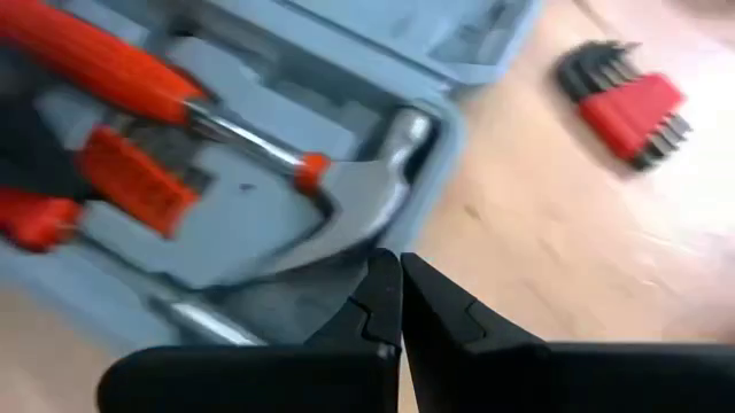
<question>Is distance camera to the surface at (585, 262) smaller than 10 cm? Reply YES or NO.</question>
<answer>NO</answer>
<question>Please determine how far apart the surface at (71, 217) and the surface at (233, 179) are. (in cm)</question>
<answer>roughly 6.1 cm</answer>
<question>Calculate the distance from the surface at (300, 152) to the surface at (516, 266). (in cm)</question>
<answer>roughly 9.2 cm</answer>
<question>How much distance separates the camera from the surface at (628, 216), in cm?</question>
<answer>roughly 14.7 cm</answer>
